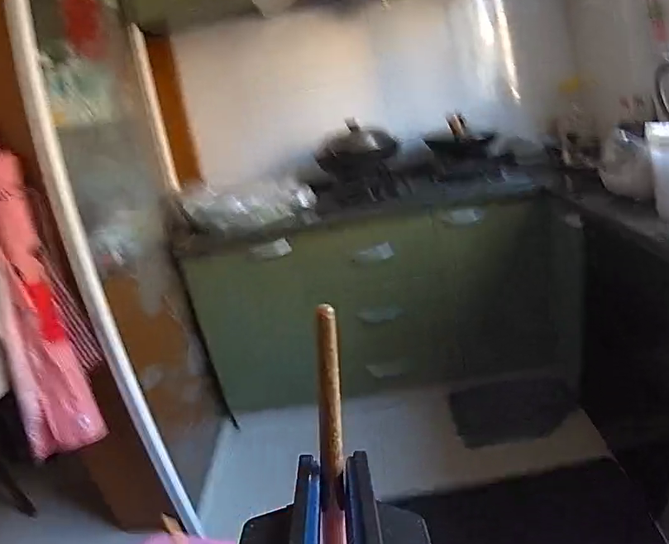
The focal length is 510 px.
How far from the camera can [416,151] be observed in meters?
2.10

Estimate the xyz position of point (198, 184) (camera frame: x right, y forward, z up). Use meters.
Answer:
(-0.497, 1.820, 0.332)

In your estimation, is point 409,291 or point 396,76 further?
point 396,76

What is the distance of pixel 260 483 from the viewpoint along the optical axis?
5.391 feet

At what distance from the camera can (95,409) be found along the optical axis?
119.6cm

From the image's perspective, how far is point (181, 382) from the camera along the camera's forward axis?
1.59 m

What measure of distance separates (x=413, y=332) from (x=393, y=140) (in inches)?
27.58

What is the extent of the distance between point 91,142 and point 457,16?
1555mm

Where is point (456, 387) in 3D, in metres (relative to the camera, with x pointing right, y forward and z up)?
(0.484, 1.930, -0.447)

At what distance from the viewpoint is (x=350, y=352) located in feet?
6.07

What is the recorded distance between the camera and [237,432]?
1963 millimetres

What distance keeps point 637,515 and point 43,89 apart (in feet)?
6.17

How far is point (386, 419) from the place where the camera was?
6.165 feet

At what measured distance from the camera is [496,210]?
5.459 ft

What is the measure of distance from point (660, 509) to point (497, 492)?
521 mm

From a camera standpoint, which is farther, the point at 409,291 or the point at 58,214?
the point at 409,291

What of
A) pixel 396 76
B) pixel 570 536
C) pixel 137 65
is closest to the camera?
pixel 570 536

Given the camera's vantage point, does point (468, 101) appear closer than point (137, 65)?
No

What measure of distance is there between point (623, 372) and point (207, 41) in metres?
1.99

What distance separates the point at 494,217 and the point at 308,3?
115.6cm

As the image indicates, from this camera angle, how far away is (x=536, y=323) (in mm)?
1798

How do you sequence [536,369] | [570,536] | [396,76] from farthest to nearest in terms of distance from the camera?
[396,76], [536,369], [570,536]

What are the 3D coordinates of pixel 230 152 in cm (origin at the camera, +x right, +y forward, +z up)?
(-44.0, 212.4, 51.9)
